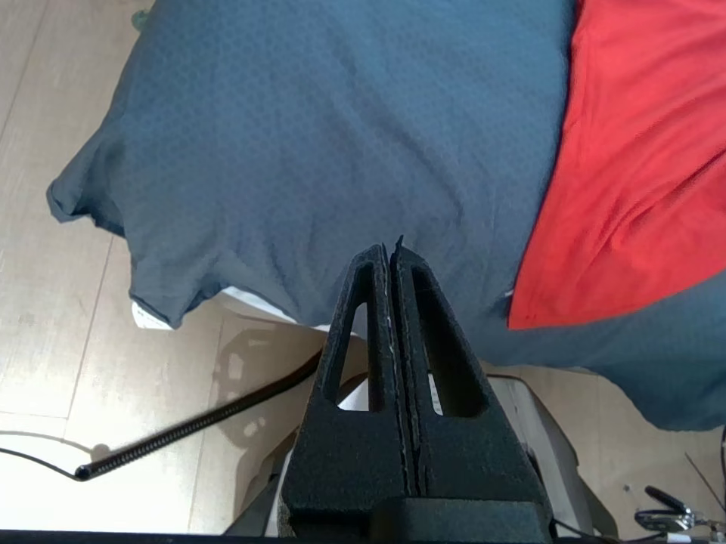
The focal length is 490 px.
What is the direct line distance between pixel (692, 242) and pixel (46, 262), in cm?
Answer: 85.9 centimetres
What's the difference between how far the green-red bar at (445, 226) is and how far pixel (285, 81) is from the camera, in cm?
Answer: I can't answer that: there isn't a green-red bar in the photo.
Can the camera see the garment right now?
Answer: yep
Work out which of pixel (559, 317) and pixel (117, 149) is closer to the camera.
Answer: pixel (117, 149)
